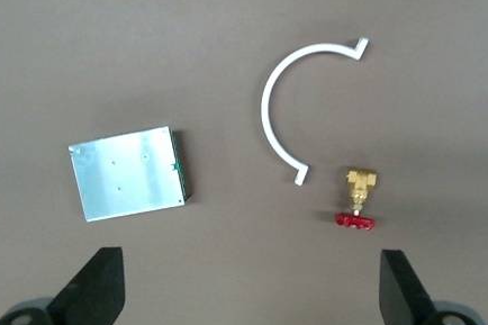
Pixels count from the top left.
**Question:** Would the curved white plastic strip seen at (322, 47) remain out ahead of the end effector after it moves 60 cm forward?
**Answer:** no

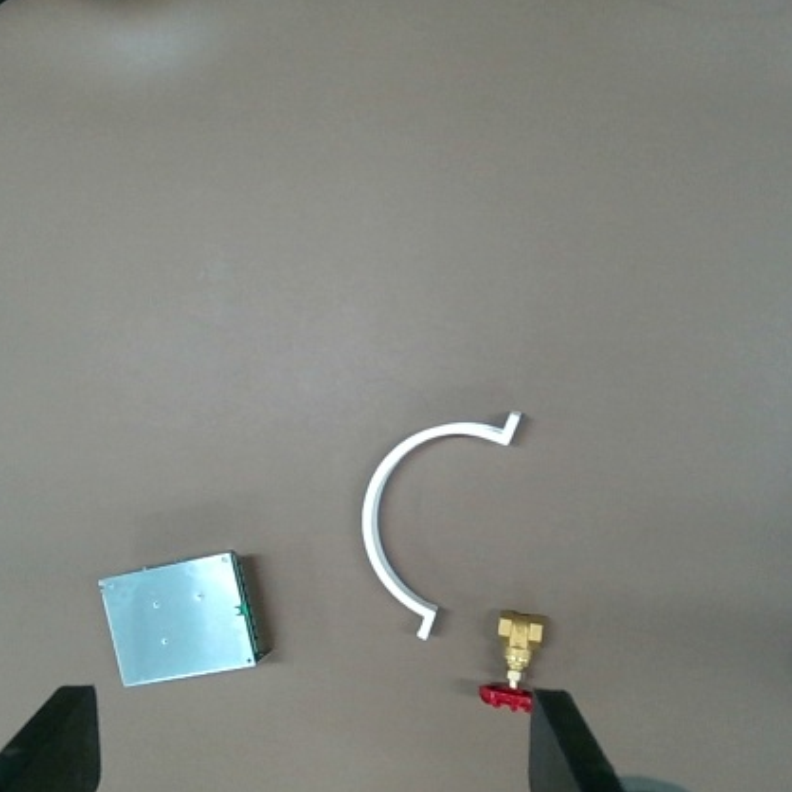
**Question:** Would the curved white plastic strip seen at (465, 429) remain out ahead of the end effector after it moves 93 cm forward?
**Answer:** no

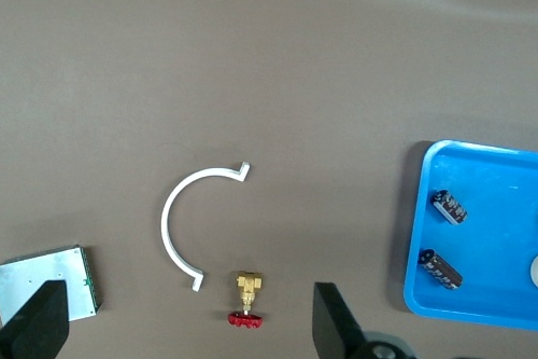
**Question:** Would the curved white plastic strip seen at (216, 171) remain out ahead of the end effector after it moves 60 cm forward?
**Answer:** no

